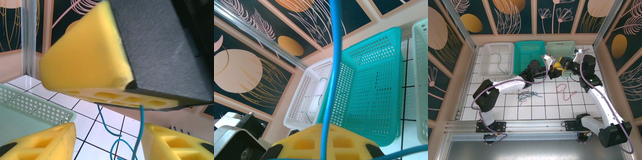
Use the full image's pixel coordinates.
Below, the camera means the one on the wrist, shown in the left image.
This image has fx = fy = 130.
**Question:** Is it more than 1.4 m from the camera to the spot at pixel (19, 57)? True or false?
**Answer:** False.

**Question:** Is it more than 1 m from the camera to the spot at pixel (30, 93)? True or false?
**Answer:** False.

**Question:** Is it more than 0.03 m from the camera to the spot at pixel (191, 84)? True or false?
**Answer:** True.

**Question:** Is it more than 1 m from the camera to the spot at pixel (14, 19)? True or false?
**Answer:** False.

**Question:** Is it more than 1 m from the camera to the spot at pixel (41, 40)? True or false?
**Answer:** False.

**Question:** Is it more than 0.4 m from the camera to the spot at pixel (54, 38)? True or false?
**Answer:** True.

